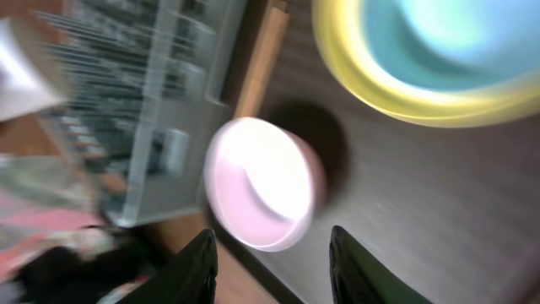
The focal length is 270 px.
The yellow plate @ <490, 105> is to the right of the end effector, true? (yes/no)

Yes

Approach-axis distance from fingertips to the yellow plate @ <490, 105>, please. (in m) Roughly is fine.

0.10 meters

